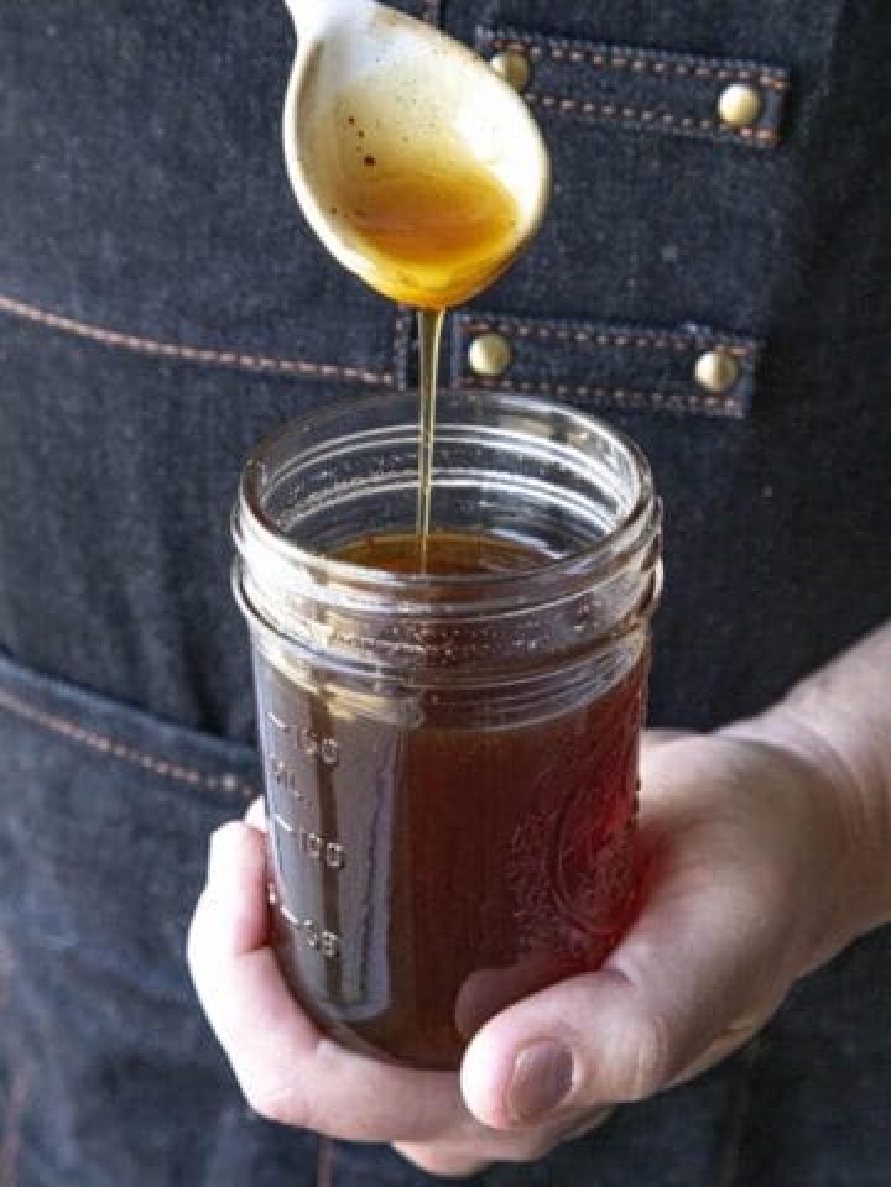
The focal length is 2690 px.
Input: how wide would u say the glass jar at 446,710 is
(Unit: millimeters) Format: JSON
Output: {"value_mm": 66}
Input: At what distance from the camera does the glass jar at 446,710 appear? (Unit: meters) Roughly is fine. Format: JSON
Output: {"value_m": 0.45}
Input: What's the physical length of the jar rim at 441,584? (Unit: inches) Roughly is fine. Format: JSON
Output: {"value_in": 3}
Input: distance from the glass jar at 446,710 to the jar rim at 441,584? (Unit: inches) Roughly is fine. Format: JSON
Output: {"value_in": 1}
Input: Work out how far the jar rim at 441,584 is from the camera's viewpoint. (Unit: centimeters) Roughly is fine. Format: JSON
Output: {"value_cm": 44}
